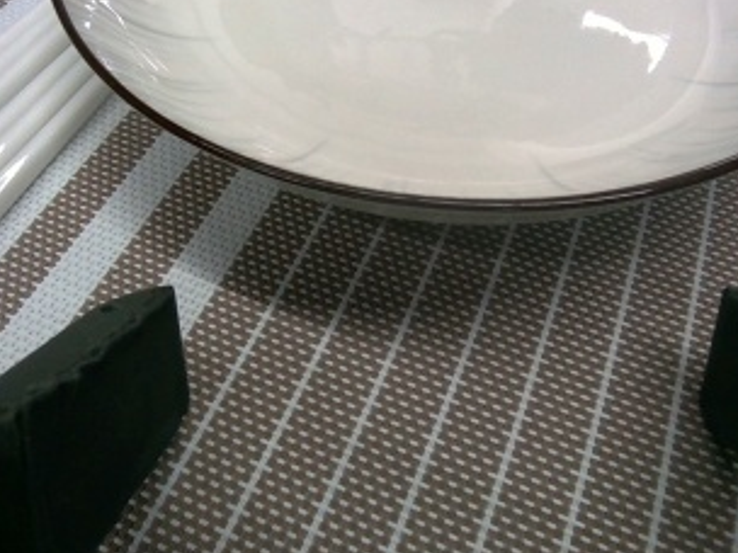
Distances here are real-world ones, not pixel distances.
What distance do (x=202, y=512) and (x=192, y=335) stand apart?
3.2 centimetres

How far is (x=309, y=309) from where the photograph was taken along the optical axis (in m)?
0.10

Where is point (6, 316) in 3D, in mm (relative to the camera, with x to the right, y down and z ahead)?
(-71, 8, 106)

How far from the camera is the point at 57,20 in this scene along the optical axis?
0.470ft

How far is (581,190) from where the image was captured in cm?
9.3

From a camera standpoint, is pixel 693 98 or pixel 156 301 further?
pixel 693 98

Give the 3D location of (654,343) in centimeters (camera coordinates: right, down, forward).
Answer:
(5.4, 1.3, 9.7)

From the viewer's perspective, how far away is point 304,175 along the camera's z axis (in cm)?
7.8

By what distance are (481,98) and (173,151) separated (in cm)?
7.2

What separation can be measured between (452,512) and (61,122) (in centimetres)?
12.0

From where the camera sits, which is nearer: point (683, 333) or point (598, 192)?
point (598, 192)

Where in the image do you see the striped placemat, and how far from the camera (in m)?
(464, 386), 0.095 m

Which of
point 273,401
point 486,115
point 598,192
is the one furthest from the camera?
point 486,115

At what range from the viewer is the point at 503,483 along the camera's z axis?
0.09 m

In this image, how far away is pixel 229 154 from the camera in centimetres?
8.1

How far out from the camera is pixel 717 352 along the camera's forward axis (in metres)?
0.08

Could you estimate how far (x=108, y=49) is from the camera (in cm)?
9.9
